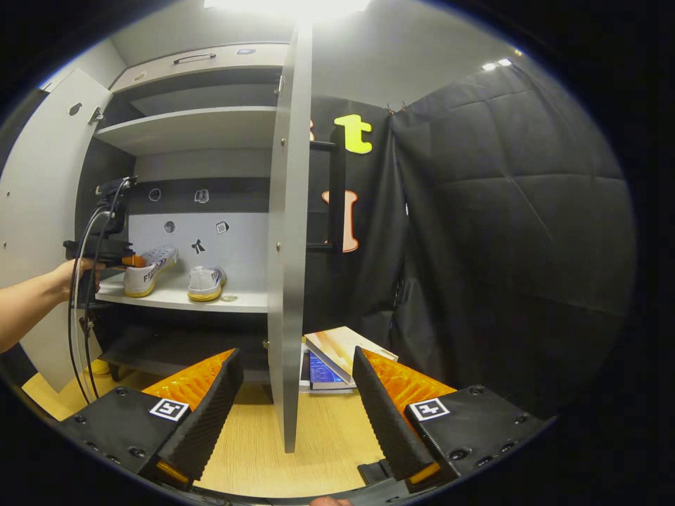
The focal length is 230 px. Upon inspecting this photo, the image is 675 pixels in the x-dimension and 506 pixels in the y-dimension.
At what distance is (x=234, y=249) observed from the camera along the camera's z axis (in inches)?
24.15

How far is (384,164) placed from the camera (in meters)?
1.02

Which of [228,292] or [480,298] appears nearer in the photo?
[228,292]

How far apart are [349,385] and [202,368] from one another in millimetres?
522

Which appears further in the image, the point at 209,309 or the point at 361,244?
the point at 361,244

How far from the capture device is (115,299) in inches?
10.78

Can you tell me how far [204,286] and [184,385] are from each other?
1.134 feet

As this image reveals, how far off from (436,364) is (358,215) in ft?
2.70

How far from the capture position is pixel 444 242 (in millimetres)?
800

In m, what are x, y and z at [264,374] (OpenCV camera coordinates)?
(-0.150, 0.304, 0.408)

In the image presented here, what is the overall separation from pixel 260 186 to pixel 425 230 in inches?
26.50

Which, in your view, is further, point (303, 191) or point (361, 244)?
point (361, 244)

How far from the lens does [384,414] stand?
0.07 m

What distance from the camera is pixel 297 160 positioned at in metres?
0.13

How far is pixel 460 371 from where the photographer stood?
2.163 ft

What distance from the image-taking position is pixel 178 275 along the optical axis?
0.55 m

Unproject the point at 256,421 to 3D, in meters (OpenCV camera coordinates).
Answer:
(-0.159, 0.430, 0.342)

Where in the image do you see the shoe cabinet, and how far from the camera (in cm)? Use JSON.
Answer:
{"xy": [193, 105], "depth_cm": 43.3}
